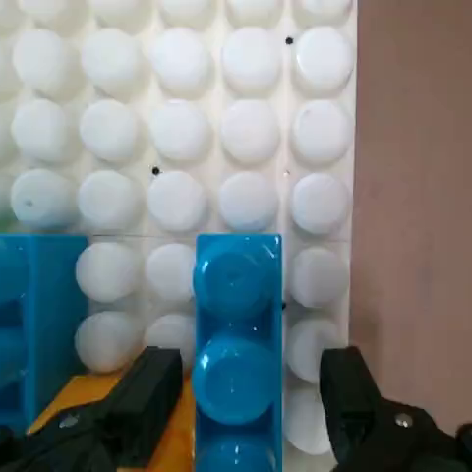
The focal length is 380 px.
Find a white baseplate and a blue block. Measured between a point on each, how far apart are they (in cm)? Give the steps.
White baseplate: at (290, 63), depth ≈ 17.1 cm
Blue block: at (238, 274), depth ≈ 12.0 cm
Difference in the image plane ≈ 9.3 cm
Depth difference = 17.1 - 12.0 = 5.1 cm
Straight-line distance = sqrt(difference in the image plane^2 + depth difference^2) = sqrt(9.3^2 + 5.1^2) = 10.6 cm
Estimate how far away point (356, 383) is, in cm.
11.3
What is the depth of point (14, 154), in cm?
18.1
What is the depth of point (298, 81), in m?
0.168
